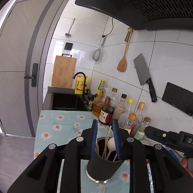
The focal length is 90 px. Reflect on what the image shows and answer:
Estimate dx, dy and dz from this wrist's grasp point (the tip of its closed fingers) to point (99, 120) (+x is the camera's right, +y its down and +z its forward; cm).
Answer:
(1.0, 13.0, 51.5)

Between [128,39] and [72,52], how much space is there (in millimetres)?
668

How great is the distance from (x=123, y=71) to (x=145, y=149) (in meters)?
0.62

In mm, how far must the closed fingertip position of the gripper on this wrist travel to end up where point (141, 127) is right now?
342

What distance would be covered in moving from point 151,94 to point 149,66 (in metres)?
0.16

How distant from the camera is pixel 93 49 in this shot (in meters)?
1.04

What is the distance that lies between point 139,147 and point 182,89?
1.230 ft

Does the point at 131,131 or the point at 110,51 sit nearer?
the point at 131,131

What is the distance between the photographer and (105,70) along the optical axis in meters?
0.86

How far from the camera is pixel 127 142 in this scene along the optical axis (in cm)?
7.1

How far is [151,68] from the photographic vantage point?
1.345ft

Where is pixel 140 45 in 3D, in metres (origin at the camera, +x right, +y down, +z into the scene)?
(0.274, -0.332, 0.472)

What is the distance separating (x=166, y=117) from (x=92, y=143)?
1.322 ft

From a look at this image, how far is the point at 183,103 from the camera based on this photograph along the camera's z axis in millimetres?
244

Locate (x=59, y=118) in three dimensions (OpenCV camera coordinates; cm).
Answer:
(-25.7, 14.3, 57.5)

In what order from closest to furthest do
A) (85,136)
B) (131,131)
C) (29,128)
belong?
(85,136)
(131,131)
(29,128)

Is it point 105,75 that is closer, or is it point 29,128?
point 105,75

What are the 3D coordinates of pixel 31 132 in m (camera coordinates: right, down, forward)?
(-1.059, 0.553, 1.128)

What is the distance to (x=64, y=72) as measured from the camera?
1.01m

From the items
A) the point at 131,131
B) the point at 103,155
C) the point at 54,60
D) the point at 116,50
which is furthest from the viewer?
the point at 54,60

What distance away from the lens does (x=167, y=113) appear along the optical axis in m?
0.32

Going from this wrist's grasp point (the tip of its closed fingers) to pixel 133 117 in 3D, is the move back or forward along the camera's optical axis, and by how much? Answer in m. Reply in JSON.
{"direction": "forward", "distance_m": 0.261}

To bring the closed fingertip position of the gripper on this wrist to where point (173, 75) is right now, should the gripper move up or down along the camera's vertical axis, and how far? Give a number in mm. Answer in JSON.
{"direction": "up", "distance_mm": 137}

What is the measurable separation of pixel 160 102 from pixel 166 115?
0.237ft

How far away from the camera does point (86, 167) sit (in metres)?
0.27

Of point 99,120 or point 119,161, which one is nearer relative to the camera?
point 119,161

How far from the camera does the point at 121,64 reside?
62.6cm
